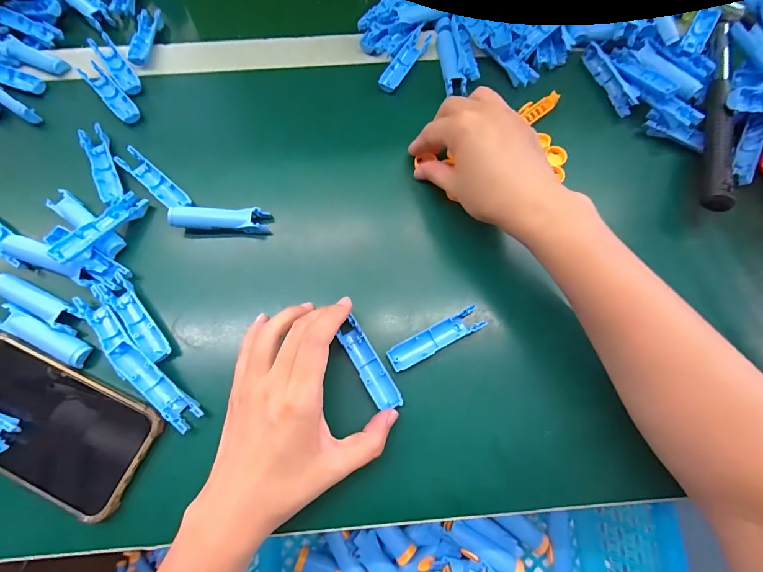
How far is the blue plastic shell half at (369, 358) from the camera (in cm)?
27.1
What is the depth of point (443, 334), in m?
0.271
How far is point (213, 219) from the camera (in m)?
0.289
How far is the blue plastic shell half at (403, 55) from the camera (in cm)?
35.0
